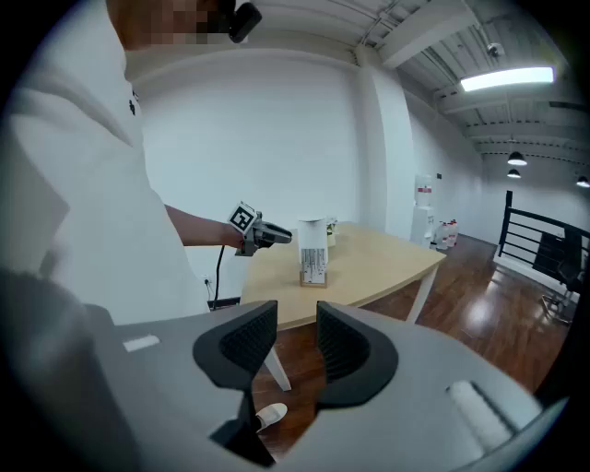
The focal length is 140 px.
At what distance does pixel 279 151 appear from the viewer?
1.082 metres

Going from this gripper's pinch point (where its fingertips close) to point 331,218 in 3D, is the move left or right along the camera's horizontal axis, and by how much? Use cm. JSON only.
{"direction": "right", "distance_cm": 20.7}

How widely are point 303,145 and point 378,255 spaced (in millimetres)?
1070

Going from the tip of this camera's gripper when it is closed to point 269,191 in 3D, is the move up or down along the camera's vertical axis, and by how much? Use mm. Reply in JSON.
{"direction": "up", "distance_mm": 410}

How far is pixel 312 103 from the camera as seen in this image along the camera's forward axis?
3.360 ft

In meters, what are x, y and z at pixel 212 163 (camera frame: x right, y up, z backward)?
(-0.682, 0.570, -0.971)

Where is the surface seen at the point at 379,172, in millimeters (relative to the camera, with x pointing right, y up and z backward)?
(833, 606, -1212)

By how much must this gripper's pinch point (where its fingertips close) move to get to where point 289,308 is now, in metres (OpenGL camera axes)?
(-0.011, -0.175, -0.286)

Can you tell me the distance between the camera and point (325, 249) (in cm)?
61.2

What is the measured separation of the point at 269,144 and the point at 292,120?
31.5cm

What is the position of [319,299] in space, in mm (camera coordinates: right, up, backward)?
(75, -211, -418)

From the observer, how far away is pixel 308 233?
0.575 meters

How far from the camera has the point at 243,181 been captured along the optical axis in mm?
1071

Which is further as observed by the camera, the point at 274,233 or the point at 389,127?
the point at 389,127

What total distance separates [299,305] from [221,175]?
3.652 feet

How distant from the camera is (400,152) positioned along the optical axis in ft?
3.682

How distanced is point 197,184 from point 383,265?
1.378 meters

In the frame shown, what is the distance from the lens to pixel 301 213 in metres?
1.263

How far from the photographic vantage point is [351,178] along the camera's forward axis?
1302mm

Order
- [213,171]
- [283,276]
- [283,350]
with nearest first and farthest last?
[283,276], [283,350], [213,171]

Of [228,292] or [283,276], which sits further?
[228,292]

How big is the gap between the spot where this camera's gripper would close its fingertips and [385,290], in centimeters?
47.7

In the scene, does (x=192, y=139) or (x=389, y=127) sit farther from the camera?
(x=389, y=127)

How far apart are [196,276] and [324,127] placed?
1.823 meters

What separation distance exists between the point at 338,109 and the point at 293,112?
48.3cm

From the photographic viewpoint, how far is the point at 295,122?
41.04 inches

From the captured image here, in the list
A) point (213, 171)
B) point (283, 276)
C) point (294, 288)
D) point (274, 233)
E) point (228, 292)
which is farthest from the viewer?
point (228, 292)
